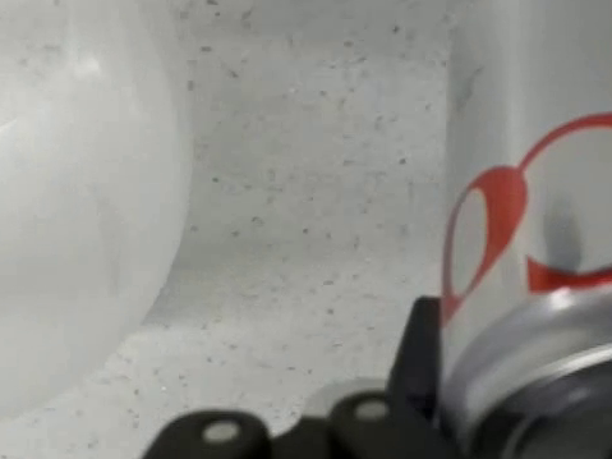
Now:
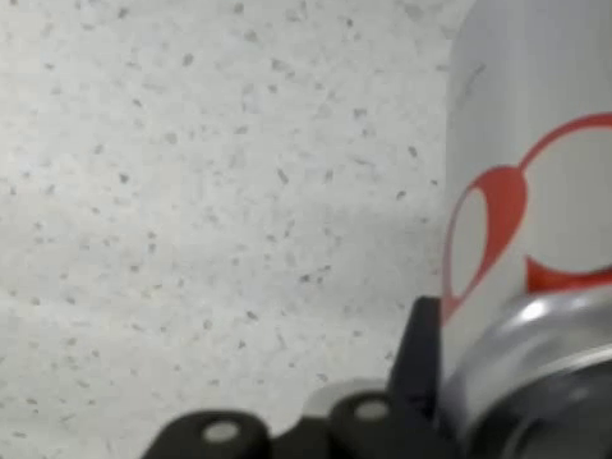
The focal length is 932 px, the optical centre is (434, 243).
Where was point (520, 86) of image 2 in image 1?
moved
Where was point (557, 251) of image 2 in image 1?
moved
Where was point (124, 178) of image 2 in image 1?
out of view
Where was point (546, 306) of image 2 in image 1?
moved
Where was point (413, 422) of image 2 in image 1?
on the gripper
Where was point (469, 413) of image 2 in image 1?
on the gripper
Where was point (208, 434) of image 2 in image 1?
on the gripper
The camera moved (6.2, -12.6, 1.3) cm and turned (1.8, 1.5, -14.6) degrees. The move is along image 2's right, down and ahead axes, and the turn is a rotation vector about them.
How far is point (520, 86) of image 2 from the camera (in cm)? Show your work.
In image 1: it moved, so can't triangulate
Depth by eye ≈ 15.8 cm
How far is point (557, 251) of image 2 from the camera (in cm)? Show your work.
In image 1: it moved, so can't triangulate
Depth by eye ≈ 12.7 cm
